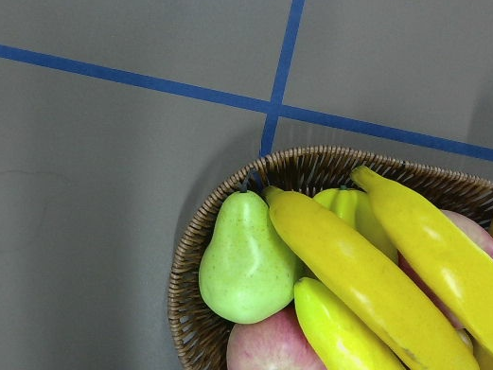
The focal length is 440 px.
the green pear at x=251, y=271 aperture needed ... 7cm
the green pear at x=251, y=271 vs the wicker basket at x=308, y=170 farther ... The wicker basket
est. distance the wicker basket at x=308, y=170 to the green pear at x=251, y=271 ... 9cm
